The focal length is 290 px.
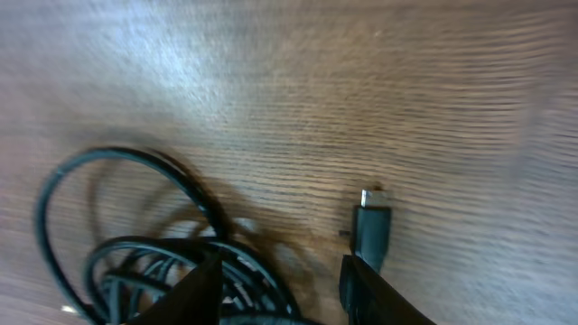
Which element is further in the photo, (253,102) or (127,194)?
(127,194)

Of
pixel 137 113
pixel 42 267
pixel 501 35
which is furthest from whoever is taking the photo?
pixel 42 267

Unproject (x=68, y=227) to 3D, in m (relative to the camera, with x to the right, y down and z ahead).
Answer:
(-0.137, 0.041, 0.182)

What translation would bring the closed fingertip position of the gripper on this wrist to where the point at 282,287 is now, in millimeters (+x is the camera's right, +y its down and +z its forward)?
(-2, 25, 44)

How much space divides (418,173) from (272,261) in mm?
81

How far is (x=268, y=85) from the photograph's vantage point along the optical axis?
0.121 metres

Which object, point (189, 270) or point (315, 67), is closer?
point (315, 67)

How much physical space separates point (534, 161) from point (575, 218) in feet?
0.086

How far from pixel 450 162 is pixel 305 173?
57 mm

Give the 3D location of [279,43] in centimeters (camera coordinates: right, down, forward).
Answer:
(-0.3, -4.6, 11.5)

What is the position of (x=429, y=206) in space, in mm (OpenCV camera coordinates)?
(58, 18, 118)

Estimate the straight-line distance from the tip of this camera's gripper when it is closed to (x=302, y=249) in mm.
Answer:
47

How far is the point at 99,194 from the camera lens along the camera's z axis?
16.6 centimetres

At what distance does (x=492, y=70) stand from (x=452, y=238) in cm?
6.6

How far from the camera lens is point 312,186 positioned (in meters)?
0.129

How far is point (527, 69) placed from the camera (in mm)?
96

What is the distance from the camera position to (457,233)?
118mm

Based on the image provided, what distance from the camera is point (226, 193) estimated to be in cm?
14.2

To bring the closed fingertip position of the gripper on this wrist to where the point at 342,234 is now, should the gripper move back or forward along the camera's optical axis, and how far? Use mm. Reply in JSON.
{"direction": "forward", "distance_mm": 37}

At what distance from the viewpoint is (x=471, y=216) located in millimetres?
114

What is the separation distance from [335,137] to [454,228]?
6.1 centimetres

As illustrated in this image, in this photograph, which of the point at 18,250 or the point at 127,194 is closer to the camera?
the point at 127,194

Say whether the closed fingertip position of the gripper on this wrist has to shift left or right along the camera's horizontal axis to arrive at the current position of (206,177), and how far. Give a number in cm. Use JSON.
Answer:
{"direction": "left", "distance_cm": 3.9}

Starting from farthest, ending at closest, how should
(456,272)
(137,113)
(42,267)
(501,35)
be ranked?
(42,267)
(137,113)
(456,272)
(501,35)

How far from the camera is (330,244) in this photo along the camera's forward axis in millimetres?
135

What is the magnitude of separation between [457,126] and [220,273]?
97 millimetres

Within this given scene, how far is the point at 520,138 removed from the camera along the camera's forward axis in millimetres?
102
